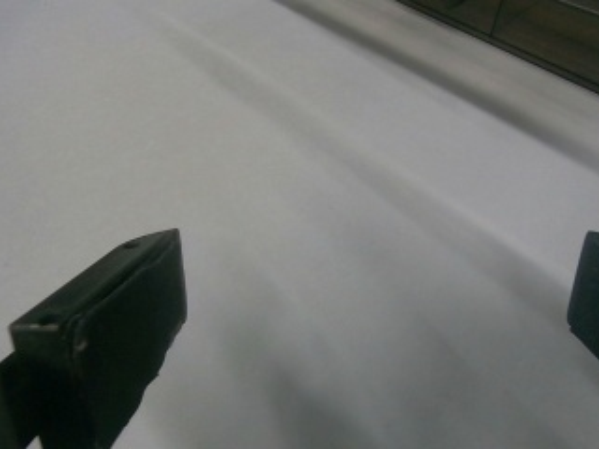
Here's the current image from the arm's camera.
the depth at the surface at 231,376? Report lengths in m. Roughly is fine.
Looks like 0.13 metres.
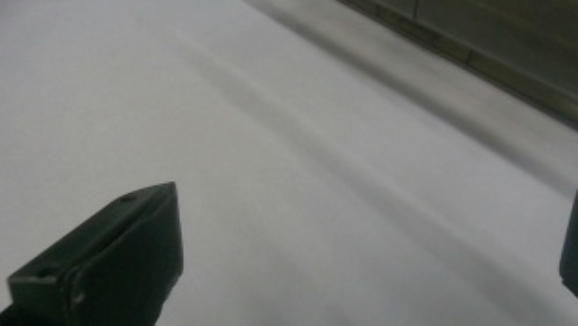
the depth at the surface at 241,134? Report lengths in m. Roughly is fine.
Looks like 0.22 metres.
